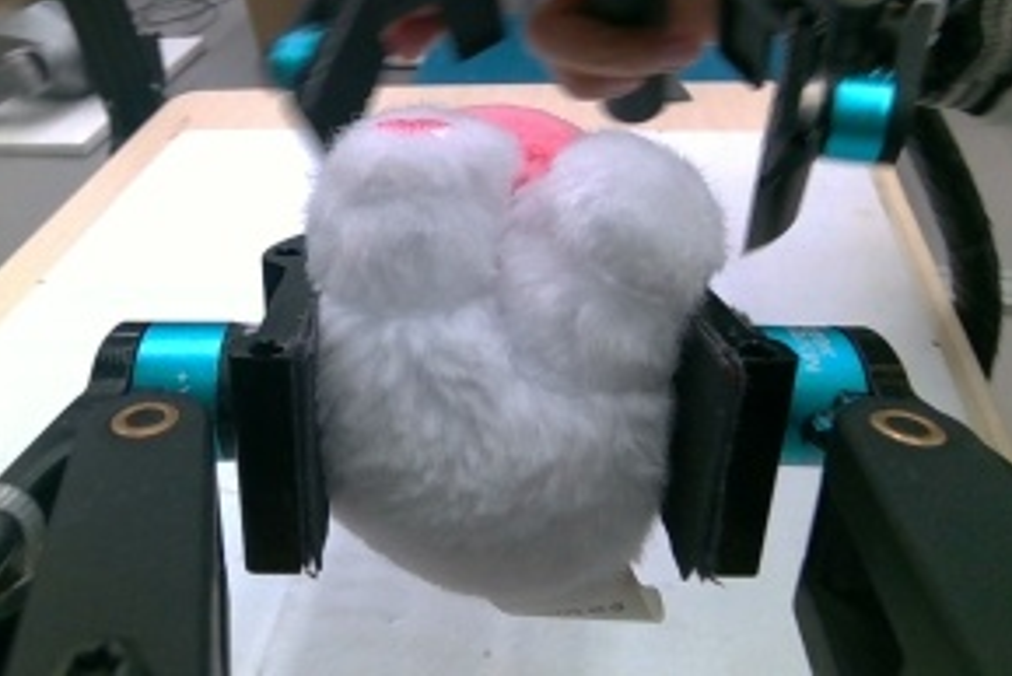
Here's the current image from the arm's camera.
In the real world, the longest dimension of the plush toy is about 57 millimeters.
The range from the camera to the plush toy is 79 millimeters.
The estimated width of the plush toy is 38 millimeters.
